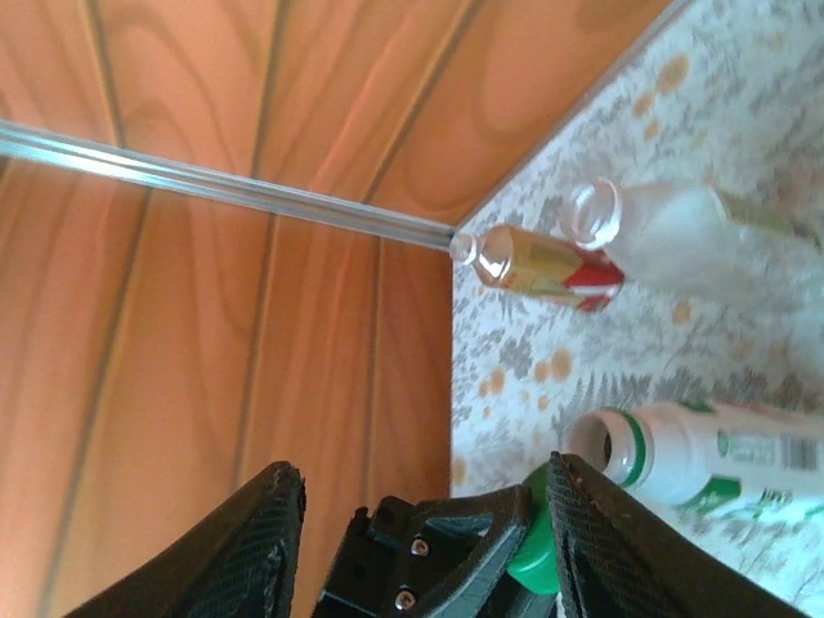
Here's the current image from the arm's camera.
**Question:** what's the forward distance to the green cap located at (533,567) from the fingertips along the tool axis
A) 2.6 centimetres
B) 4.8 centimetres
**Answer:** A

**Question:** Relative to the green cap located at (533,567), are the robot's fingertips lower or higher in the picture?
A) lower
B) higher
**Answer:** B

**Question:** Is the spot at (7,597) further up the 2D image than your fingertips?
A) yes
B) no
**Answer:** B

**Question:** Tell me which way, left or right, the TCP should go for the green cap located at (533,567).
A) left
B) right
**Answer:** B

